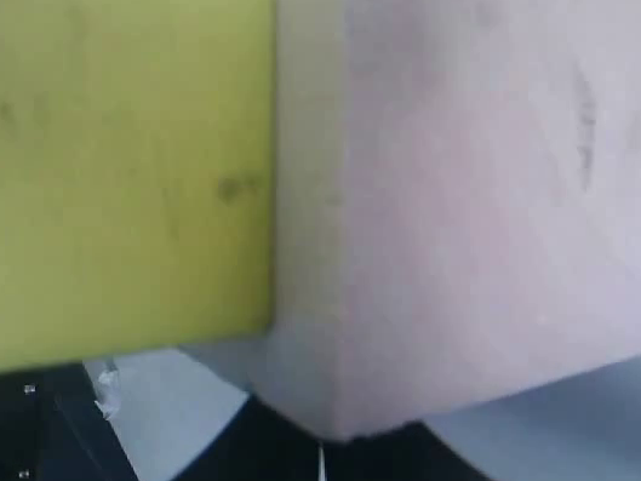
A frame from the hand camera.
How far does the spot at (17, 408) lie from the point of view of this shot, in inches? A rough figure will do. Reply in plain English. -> In camera coordinates, the spot at (17, 408) has a depth of 16 in.
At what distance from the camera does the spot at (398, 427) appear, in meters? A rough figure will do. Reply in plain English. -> The z-distance from the camera to the spot at (398, 427) is 0.08 m.
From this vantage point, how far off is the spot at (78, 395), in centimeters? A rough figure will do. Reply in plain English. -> In this image, the depth of the spot at (78, 395) is roughly 40 cm.
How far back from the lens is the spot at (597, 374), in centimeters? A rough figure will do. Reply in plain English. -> In camera coordinates, the spot at (597, 374) has a depth of 13 cm.
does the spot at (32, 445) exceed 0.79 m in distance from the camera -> no
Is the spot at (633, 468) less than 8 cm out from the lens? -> no
